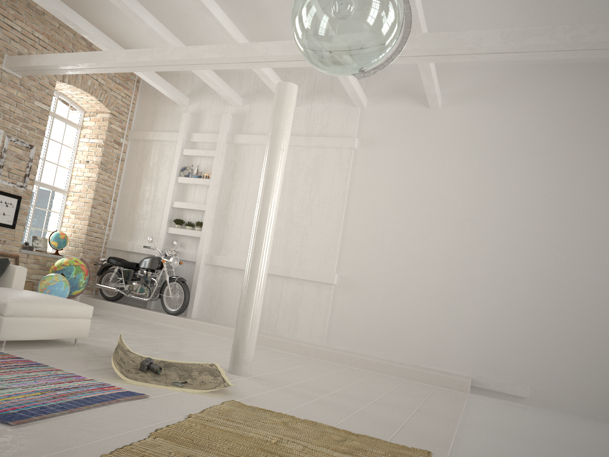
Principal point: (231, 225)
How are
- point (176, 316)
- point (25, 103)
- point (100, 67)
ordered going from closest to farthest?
1. point (100, 67)
2. point (25, 103)
3. point (176, 316)

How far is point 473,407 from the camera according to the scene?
6.01 m

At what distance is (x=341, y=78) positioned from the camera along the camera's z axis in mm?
7735

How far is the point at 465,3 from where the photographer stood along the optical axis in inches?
258

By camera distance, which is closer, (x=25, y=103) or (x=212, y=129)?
(x=25, y=103)

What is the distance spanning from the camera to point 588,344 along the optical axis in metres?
6.89

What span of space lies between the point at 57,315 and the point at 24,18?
5340 millimetres

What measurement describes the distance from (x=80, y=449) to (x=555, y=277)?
6.91 m

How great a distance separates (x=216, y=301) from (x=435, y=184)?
13.4 feet

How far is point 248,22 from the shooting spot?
7969 mm

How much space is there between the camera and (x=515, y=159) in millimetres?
7637

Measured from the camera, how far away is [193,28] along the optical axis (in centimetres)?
848

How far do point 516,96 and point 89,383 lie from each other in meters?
7.19

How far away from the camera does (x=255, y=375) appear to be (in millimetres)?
5541

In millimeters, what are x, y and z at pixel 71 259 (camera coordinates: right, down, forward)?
(-2641, 561, 8766)

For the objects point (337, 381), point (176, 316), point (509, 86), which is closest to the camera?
point (337, 381)

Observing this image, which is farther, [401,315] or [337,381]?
[401,315]

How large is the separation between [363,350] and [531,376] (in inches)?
88.4

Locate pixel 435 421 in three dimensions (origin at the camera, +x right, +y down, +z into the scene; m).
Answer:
(1.82, 1.75, 4.73)

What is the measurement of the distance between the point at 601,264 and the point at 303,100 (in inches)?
199

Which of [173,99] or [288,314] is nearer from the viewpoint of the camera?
[288,314]

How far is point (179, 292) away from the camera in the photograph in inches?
363

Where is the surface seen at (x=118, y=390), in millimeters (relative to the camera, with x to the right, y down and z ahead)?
(-819, 1192, 3850)
